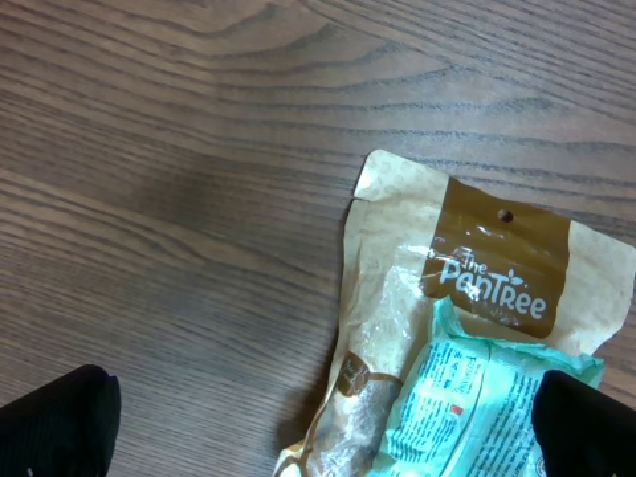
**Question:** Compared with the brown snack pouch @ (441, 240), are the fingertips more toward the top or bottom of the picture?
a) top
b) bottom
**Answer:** b

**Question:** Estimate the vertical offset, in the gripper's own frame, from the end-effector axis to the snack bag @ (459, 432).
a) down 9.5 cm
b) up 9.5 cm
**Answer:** a

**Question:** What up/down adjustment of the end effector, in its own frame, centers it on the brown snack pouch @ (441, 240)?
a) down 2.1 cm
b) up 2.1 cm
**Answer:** a

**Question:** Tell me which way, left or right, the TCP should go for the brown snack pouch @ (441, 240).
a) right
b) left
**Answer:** a

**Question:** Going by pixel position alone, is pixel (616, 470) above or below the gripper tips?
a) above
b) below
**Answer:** b

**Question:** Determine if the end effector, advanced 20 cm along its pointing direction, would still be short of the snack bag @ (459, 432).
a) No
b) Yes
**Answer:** a

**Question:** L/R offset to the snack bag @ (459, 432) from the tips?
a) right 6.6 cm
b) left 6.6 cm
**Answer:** a

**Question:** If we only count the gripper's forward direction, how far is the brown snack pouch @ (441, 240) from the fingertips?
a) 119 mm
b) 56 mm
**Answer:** a

